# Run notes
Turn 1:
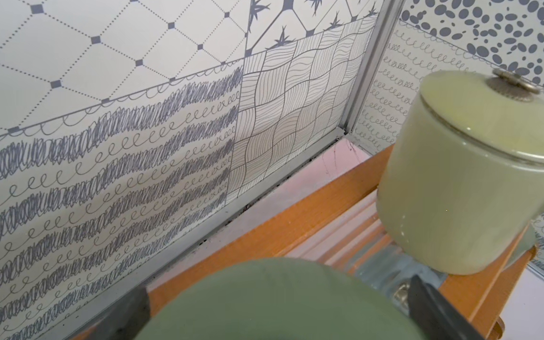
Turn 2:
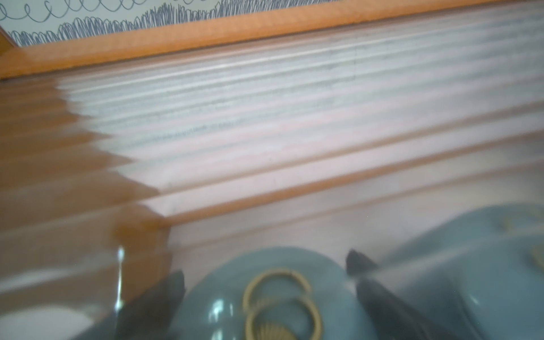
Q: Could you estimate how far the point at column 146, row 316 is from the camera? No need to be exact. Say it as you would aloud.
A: seven centimetres
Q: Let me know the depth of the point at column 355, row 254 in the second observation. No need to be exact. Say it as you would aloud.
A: sixteen centimetres
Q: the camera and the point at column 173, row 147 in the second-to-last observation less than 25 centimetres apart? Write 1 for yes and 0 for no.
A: 0
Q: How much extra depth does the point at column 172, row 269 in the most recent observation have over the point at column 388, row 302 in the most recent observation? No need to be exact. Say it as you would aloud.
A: nine centimetres
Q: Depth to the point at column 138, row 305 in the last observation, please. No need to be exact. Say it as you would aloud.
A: seven centimetres
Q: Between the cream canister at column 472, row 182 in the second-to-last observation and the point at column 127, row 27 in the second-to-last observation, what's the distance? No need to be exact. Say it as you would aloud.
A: twenty-seven centimetres
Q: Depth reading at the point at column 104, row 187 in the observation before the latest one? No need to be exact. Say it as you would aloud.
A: thirty-four centimetres
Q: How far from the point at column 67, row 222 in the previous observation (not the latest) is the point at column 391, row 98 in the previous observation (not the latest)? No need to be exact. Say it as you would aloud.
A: sixty-four centimetres
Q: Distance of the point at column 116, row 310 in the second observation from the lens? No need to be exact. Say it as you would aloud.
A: twelve centimetres
